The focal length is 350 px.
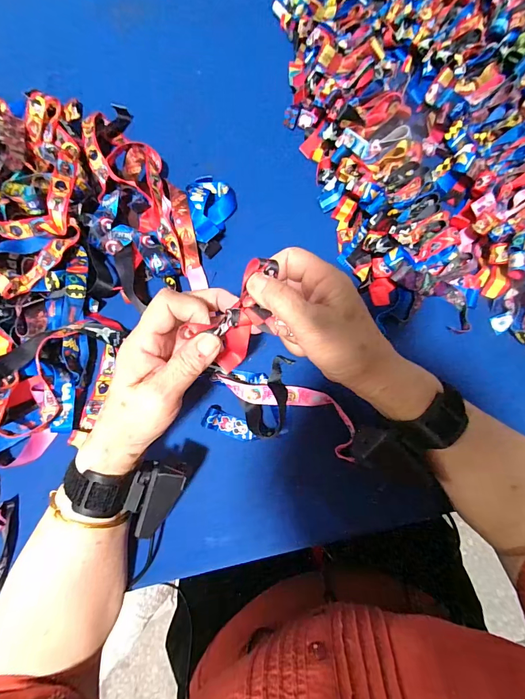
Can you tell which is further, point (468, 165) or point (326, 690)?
point (468, 165)

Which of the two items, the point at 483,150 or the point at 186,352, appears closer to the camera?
the point at 186,352

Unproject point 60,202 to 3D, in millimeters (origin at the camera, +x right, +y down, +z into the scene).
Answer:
(-213, -155, 365)

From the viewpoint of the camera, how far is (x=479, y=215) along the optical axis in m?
0.371

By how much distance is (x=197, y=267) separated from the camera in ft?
1.290

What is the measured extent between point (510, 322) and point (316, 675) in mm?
369

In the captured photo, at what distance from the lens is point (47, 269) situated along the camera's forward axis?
1.178 ft

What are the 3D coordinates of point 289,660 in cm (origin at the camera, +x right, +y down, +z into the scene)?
(2.0, 22.9, 25.5)

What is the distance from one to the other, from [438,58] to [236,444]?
0.503 meters

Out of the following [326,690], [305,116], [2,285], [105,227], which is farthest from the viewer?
[305,116]

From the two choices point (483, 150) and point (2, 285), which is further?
point (483, 150)

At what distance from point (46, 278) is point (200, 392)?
19.8cm

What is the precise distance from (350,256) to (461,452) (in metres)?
0.229

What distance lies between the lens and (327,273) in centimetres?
26.8

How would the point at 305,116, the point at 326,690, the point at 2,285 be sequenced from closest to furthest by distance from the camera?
1. the point at 326,690
2. the point at 2,285
3. the point at 305,116

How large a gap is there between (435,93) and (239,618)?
67.5cm

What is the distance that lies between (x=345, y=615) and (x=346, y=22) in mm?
661

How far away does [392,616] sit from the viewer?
0.271 m

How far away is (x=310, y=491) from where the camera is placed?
1.154ft

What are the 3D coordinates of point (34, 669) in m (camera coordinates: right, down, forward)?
(-0.173, 0.243, 0.263)

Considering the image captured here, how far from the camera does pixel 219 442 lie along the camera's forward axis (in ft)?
1.167

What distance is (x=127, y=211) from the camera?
0.415 m

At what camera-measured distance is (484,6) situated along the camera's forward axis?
18.11 inches
